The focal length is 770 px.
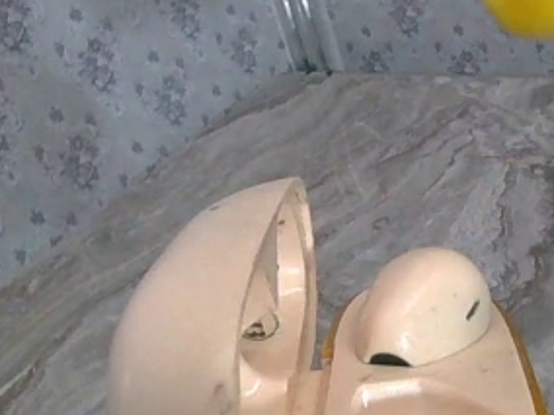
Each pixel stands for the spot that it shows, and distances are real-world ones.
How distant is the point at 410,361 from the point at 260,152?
0.62 meters

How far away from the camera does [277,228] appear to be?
9.3 centimetres

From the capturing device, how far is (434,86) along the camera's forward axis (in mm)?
707

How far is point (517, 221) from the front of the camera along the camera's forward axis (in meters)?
0.49

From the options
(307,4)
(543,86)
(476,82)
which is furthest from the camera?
(307,4)

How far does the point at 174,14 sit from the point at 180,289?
72.5cm

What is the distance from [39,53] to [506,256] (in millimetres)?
420

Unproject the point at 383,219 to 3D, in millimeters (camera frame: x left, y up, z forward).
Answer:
(-76, -8, 542)

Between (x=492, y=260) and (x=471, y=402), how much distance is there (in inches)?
16.07

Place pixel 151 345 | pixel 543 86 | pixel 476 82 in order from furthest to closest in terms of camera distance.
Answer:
1. pixel 476 82
2. pixel 543 86
3. pixel 151 345

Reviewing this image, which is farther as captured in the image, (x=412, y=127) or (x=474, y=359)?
(x=412, y=127)

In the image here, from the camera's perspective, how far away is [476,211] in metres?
0.51

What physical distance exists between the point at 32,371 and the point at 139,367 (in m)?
0.49

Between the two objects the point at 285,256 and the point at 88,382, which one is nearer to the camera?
the point at 285,256

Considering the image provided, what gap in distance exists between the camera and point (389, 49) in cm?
84.8

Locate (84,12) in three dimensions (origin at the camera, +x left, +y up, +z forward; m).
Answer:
(0.161, 0.167, 0.694)

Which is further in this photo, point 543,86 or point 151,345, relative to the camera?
point 543,86

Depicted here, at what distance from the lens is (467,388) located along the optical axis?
7.4 centimetres

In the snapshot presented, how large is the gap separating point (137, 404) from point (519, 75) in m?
0.77

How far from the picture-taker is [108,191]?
725 mm

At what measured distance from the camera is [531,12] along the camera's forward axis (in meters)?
0.10

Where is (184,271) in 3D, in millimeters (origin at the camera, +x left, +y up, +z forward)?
(8, -6, 74)

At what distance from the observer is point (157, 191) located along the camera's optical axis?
0.69 m
